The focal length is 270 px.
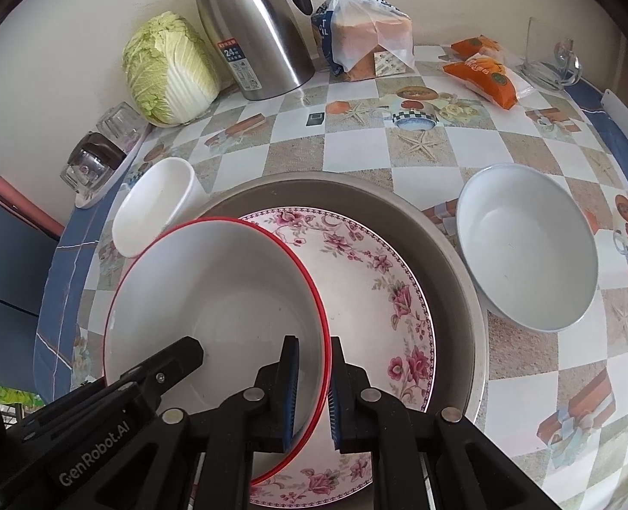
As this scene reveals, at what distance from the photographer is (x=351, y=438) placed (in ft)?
0.20

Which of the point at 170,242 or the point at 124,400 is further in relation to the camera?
the point at 170,242

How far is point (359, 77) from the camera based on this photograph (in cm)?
30.1

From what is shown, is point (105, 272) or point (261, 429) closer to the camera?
point (261, 429)

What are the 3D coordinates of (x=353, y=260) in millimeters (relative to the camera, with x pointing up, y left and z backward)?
(-3, -24, -156)

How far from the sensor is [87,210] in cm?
41.5

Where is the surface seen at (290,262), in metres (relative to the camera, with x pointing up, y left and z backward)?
(-0.003, 0.010, -0.107)

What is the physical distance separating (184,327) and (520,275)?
22.9 cm

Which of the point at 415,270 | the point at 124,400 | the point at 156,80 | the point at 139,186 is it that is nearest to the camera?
the point at 124,400

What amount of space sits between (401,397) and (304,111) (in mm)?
322

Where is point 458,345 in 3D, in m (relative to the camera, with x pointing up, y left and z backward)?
(-0.042, -0.070, -0.108)

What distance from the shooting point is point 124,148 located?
42.7 centimetres

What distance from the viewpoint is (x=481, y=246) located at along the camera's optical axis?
155 millimetres

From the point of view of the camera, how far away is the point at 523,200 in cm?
14.5

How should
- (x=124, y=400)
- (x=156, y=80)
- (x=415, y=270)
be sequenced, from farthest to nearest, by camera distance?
(x=156, y=80) > (x=415, y=270) > (x=124, y=400)

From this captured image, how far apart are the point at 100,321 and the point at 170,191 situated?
0.20 metres

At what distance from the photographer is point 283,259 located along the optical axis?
113 millimetres

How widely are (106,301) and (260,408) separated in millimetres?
331

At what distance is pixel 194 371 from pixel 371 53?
14.96 inches

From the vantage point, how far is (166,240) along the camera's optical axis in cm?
11.7

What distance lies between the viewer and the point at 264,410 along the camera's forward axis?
0.226 feet

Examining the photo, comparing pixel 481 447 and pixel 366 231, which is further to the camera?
pixel 366 231

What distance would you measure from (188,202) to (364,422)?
0.21 m
